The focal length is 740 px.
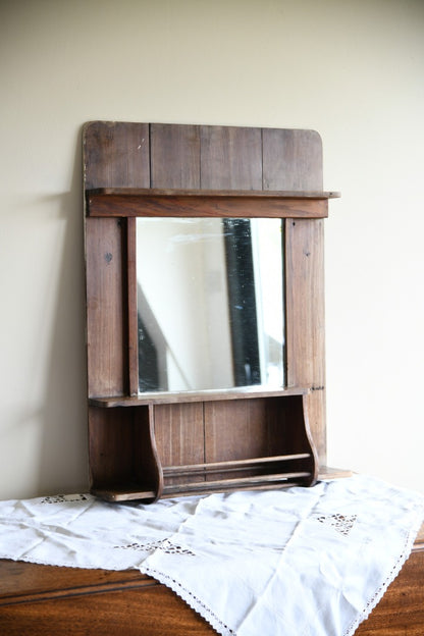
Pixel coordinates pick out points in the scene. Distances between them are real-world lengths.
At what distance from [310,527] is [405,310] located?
774 millimetres

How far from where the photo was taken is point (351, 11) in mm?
2002

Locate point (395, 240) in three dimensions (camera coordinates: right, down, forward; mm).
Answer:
(505, -214, 2045)

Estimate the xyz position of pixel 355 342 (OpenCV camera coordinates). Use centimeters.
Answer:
(39, 7, 202)

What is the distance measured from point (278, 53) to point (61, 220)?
723 mm

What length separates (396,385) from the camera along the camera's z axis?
6.73ft

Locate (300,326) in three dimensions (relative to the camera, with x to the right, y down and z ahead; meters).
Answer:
(0.23, 0.02, 1.93)

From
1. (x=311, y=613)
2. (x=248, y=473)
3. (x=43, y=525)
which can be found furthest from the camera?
(x=248, y=473)

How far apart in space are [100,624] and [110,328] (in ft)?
2.37

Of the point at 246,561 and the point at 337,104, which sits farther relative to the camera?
the point at 337,104

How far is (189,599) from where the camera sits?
1.28 metres

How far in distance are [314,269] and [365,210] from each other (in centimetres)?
23

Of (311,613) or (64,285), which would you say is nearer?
(311,613)

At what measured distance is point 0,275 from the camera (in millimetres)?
1760

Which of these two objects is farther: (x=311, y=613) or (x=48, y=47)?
(x=48, y=47)

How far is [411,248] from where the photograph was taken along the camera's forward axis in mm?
2061

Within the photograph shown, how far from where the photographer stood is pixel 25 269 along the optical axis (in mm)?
1775

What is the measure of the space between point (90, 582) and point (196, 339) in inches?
27.8

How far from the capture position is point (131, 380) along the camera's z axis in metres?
1.78

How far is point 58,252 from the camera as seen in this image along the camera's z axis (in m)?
1.80

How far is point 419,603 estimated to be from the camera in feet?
4.68

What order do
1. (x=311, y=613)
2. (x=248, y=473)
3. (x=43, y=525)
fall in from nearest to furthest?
(x=311, y=613)
(x=43, y=525)
(x=248, y=473)

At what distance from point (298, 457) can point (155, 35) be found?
3.60 feet
